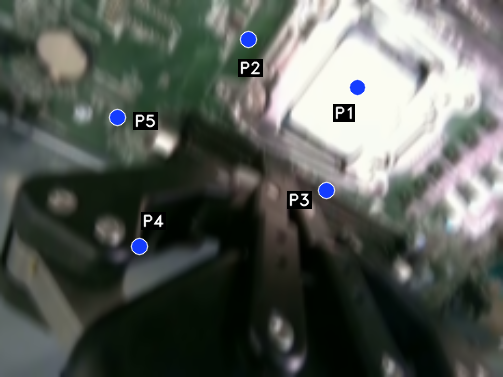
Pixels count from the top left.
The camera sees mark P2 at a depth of 13.8cm.
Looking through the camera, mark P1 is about 14.0cm away.
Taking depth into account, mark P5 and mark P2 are 7.2cm apart.
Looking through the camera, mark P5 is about 15.9cm away.
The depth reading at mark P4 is 7.4cm.
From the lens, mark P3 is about 17.8cm away.
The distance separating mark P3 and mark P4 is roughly 12.3cm.
